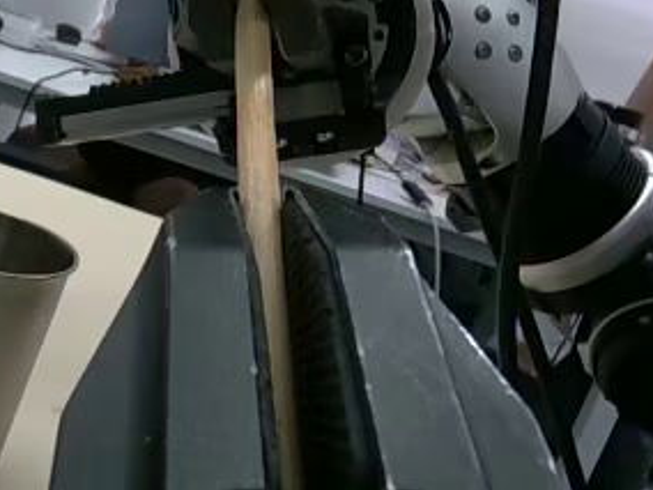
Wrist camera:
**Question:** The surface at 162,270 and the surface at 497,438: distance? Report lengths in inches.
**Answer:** 1.1 inches.

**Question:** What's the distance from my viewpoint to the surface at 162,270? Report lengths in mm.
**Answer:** 75 millimetres.

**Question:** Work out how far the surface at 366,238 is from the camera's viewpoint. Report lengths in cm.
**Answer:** 8.1 centimetres.

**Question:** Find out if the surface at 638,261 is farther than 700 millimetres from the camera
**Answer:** No.

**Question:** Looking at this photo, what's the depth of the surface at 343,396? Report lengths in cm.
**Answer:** 6.6 centimetres.

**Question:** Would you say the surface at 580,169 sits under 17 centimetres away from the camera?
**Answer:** No.

